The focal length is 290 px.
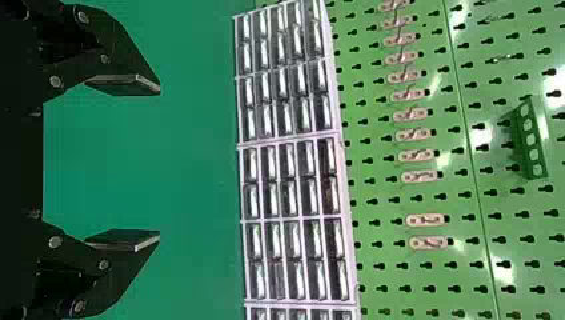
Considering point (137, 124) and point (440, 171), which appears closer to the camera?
point (137, 124)

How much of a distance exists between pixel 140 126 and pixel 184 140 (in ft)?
0.305

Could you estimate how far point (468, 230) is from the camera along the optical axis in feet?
2.043

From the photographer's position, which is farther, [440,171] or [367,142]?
[367,142]

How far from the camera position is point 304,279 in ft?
1.832

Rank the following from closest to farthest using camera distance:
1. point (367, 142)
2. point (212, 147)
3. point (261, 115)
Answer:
point (212, 147) → point (261, 115) → point (367, 142)

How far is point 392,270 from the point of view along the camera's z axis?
65.9 cm

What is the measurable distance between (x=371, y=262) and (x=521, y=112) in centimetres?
45.6

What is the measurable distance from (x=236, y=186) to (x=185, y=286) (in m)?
0.241

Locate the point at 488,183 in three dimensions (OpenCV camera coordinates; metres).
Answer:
(0.447, 0.045, 0.623)

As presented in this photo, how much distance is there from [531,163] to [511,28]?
1.042ft

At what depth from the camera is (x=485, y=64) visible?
2.151 feet

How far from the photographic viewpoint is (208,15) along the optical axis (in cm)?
58.0

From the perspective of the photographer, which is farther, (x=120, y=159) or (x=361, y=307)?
(x=361, y=307)

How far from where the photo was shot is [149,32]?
404 millimetres

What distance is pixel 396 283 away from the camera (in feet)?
2.142

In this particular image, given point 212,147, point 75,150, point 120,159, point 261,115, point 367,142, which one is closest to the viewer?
point 75,150

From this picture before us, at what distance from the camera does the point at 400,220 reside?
0.669 m

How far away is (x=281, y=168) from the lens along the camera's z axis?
60.3 cm

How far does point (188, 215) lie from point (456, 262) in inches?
22.40

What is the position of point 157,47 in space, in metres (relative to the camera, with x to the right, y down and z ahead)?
(-0.184, -0.169, 0.417)

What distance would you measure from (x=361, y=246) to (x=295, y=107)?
363 millimetres

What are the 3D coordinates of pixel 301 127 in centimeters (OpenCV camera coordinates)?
(3.7, -7.4, 60.3)
